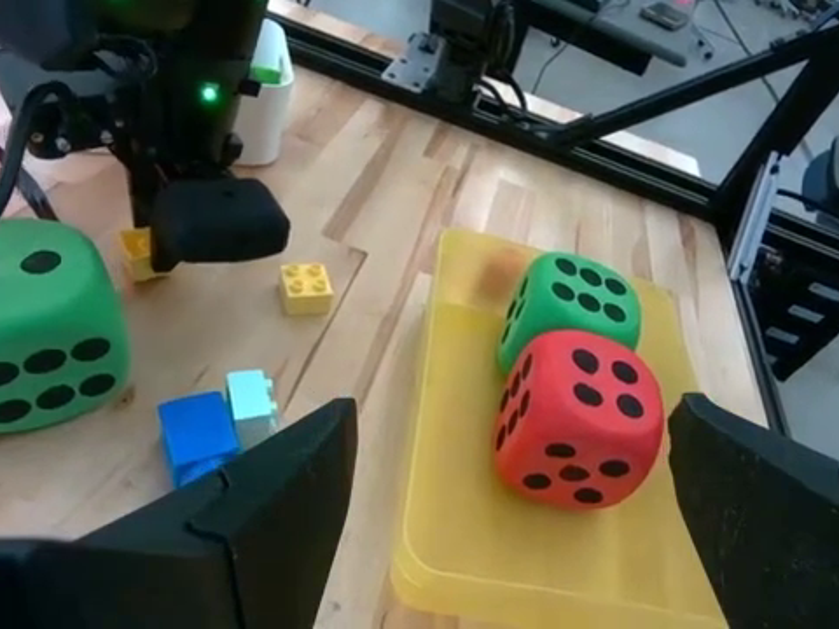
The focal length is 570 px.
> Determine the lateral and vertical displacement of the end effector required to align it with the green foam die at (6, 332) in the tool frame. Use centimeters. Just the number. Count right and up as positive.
(-20.9, -3.4)
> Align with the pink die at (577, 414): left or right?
right
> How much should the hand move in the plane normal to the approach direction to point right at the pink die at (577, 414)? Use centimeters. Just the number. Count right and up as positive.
(5.3, -9.6)
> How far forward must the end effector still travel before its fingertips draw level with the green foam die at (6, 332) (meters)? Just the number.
0.133
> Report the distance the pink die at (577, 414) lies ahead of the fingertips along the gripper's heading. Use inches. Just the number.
6.7
